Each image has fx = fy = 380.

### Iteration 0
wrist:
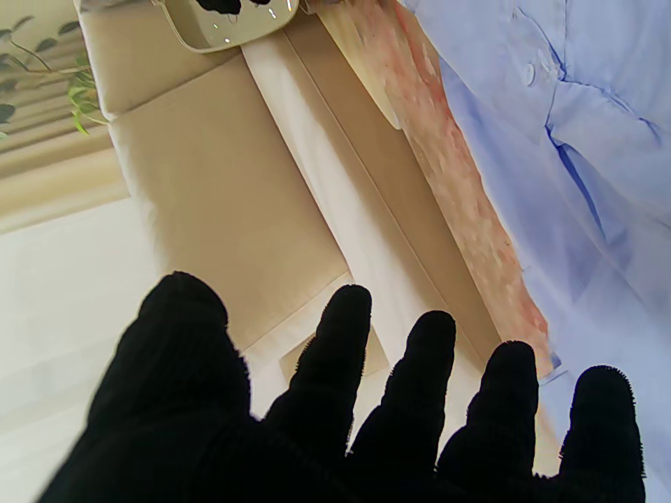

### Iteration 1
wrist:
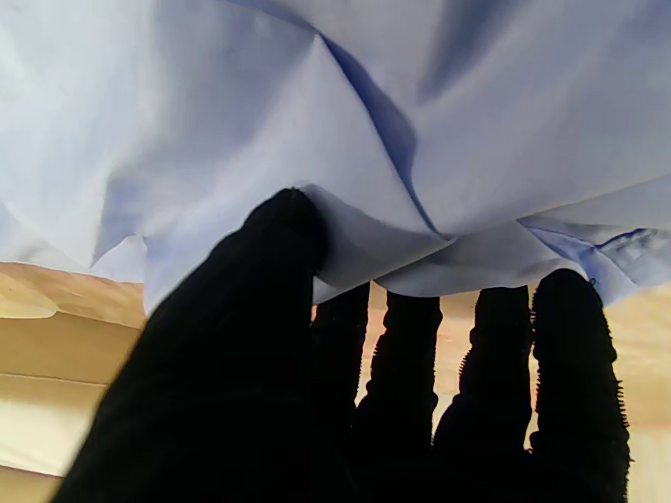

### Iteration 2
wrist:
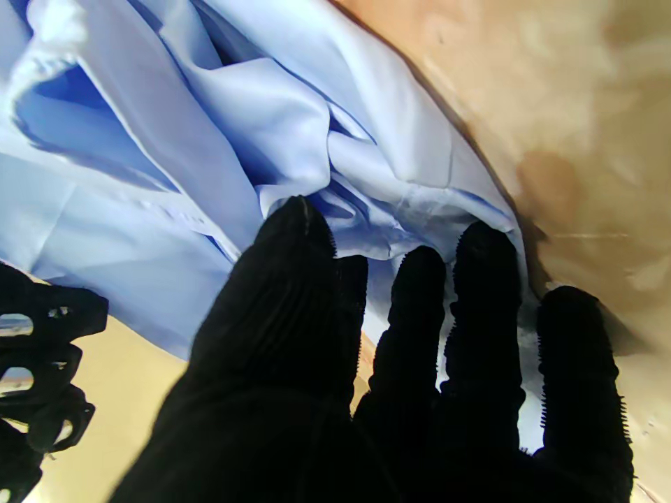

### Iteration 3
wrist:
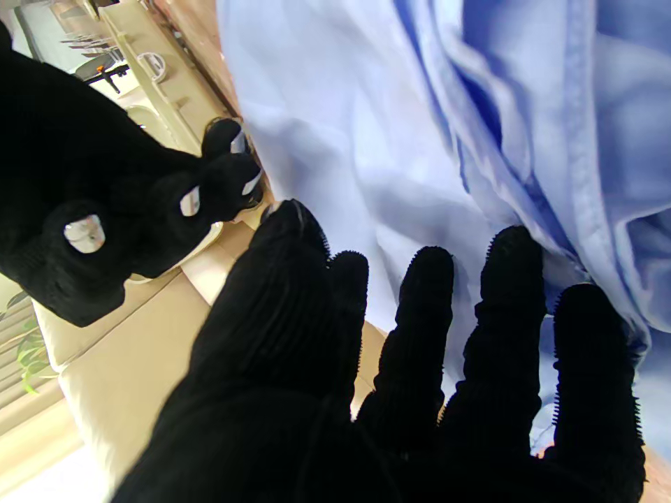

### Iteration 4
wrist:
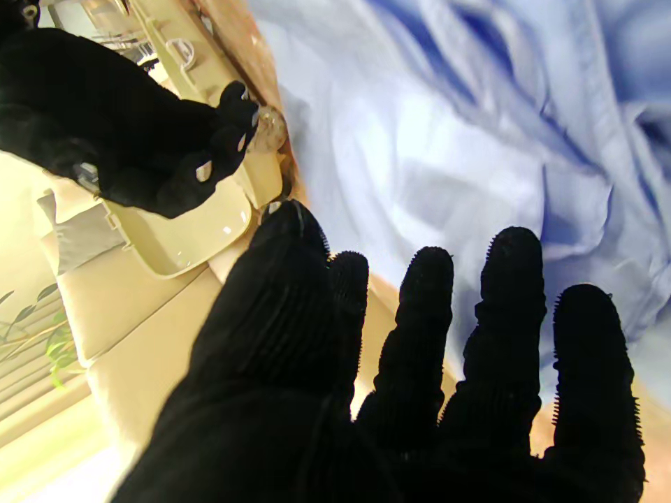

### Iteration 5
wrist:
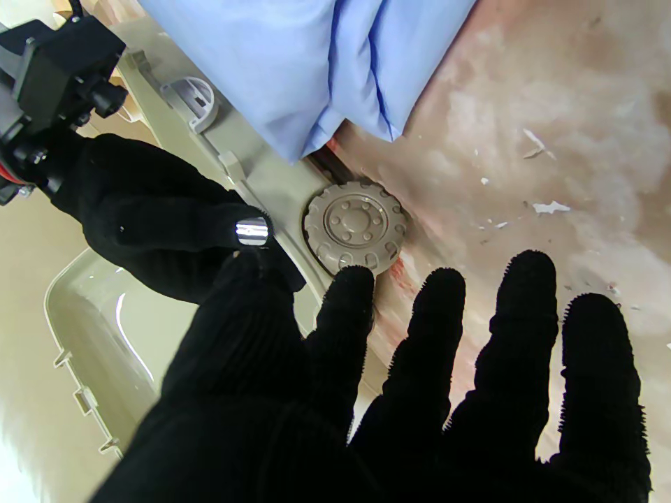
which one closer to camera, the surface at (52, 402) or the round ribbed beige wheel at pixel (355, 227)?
the round ribbed beige wheel at pixel (355, 227)
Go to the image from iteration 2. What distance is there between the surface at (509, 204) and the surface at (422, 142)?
0.032m
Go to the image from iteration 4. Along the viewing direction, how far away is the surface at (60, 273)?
0.658m
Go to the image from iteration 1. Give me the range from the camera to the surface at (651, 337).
0.151m
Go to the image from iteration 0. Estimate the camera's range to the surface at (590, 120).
0.184m
